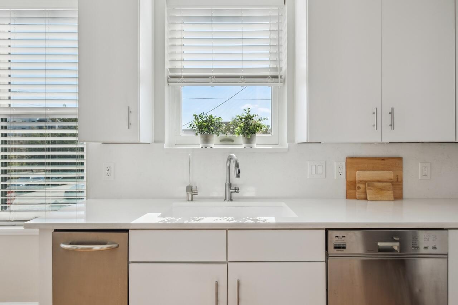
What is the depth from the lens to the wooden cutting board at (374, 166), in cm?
177.8
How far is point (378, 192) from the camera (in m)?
1.734
